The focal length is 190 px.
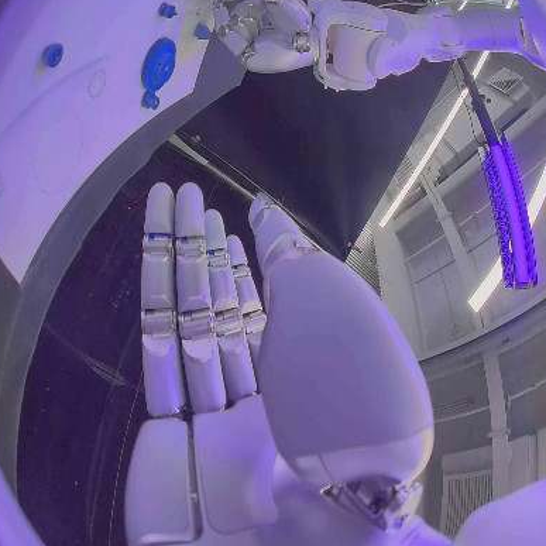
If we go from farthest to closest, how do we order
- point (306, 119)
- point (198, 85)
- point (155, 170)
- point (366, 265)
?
1. point (366, 265)
2. point (306, 119)
3. point (155, 170)
4. point (198, 85)

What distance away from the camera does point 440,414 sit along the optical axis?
1328mm

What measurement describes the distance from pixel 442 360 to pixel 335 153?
1853mm

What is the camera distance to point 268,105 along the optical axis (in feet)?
3.057

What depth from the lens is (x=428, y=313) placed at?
6.145 feet

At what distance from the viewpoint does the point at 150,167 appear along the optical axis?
75.6 centimetres

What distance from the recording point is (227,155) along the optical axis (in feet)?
3.419

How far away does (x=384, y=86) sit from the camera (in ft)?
2.793

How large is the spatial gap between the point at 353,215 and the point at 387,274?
3.226 ft

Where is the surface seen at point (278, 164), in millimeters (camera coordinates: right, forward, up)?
(27, 1093, 532)

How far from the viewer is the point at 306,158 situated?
1087 millimetres

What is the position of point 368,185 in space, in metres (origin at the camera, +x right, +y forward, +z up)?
(0.667, 1.178, 0.501)

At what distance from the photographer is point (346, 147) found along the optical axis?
1.055 m

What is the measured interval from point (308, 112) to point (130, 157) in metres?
1.033

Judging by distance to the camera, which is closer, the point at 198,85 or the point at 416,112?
the point at 198,85

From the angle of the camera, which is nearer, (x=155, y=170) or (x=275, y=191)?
(x=155, y=170)

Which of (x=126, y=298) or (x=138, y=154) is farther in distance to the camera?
(x=126, y=298)

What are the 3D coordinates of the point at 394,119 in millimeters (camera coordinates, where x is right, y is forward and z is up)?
(790, 948, 838)

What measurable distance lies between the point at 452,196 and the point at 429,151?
803 mm

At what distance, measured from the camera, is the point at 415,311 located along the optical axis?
2.047 metres

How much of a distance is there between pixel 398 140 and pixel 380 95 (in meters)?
0.292

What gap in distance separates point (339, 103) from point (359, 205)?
58.1cm

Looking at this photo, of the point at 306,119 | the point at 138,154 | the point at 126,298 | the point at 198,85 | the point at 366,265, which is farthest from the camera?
the point at 366,265
